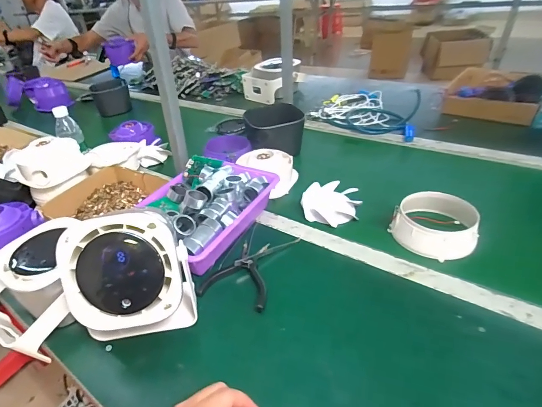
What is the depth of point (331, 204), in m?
0.654
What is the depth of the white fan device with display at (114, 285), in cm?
44.2
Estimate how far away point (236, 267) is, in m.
0.552
